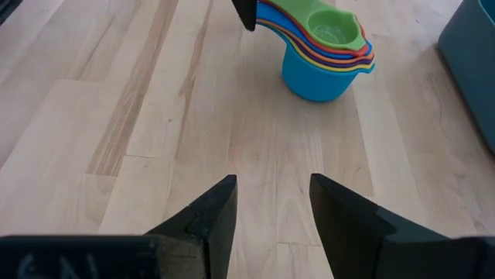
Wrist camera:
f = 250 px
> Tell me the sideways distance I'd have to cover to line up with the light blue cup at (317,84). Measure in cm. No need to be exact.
6 cm to the right or so.
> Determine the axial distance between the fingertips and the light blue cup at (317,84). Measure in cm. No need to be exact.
Around 17 cm to go.
